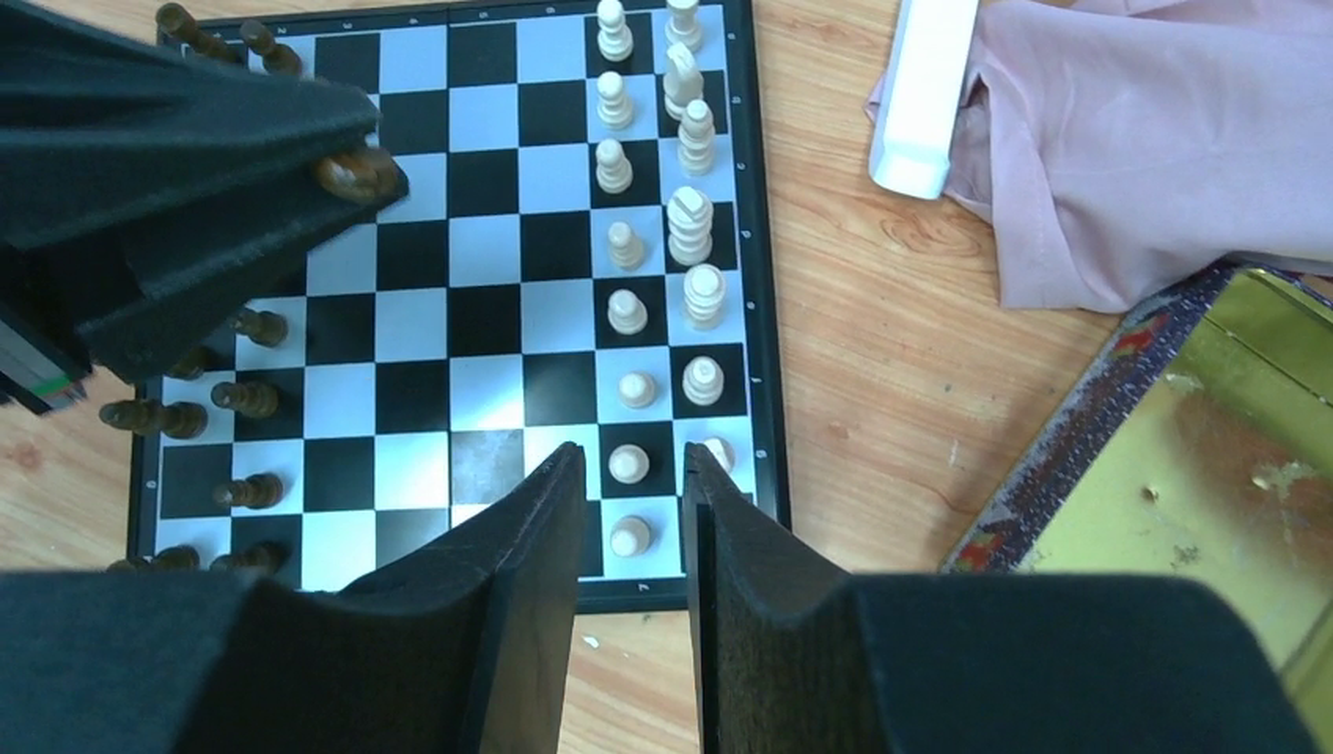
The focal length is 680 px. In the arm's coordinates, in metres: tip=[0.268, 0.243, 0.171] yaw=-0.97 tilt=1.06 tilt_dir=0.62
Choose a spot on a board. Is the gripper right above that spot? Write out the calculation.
Board: pixel (451, 360)
Where the gripper would land: (661, 481)
Gap right in the image ~ -0.089 m
Gap up in the image ~ 0.052 m
Image right, in the arm's axes = (cos(yaw), sin(yaw)) = (cos(-0.97), sin(-0.97)) = (0.565, -0.825)
Image up, in the arm's axes = (-sin(yaw), cos(yaw)) = (0.825, 0.565)
Move = gap right * image right + gap up * image up = -0.089 * (0.565, -0.825) + 0.052 * (0.825, 0.565) = (-0.007, 0.103) m
Goal = tip + move = (0.268, 0.243) + (-0.007, 0.103) = (0.261, 0.346) m
Distance to move = sqrt((-0.007)**2 + 0.103**2) = 0.103 m
Lined up (within 0.02 m)? 0.103 >= 0.02, so no
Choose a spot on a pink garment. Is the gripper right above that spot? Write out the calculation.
Pink garment: pixel (1140, 157)
Where the gripper would land: (661, 481)
Gap right in the image ~ 0.185 m
Gap up in the image ~ 0.119 m
Image right, in the arm's axes = (cos(yaw), sin(yaw)) = (cos(-0.97), sin(-0.97)) = (0.565, -0.825)
Image up, in the arm's axes = (-sin(yaw), cos(yaw)) = (0.825, 0.565)
Move = gap right * image right + gap up * image up = 0.185 * (0.565, -0.825) + 0.119 * (0.825, 0.565) = (0.203, -0.085) m
Goal = tip + move = (0.268, 0.243) + (0.203, -0.085) = (0.471, 0.158) m
Distance to move = sqrt(0.203**2 + (-0.085)**2) = 0.220 m
Lined up (within 0.02 m)? 0.220 >= 0.02, so no
